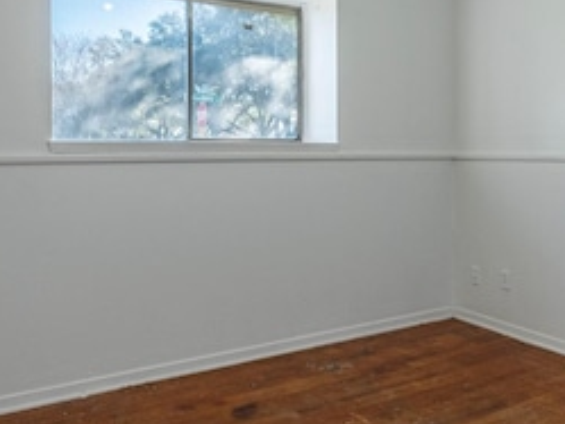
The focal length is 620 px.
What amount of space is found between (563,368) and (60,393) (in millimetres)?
2510

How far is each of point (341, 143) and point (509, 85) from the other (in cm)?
114

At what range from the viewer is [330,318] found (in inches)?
148

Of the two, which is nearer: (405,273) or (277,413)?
(277,413)

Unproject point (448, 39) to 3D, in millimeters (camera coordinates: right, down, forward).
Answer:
(1156, -1201, 4067)

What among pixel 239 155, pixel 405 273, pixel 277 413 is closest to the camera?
pixel 277 413

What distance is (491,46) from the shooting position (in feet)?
12.5

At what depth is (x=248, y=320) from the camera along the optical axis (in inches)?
138

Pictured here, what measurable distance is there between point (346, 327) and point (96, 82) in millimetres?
2008

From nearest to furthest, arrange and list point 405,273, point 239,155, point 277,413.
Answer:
point 277,413 → point 239,155 → point 405,273

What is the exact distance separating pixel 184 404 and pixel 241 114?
1656 mm

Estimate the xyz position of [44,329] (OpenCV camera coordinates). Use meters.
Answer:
(-1.06, 0.52, 3.01)

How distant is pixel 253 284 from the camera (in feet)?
11.5

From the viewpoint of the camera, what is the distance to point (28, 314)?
297 centimetres

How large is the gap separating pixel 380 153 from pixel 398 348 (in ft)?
3.89

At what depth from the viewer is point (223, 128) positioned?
3650 mm

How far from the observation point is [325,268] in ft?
12.2

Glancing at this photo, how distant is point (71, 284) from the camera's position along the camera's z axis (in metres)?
3.04

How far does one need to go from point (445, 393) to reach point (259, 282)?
116cm

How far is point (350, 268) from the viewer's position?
3.81 metres

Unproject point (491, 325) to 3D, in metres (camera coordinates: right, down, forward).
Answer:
(1.36, 0.71, 3.94)

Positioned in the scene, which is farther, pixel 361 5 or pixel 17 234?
pixel 361 5
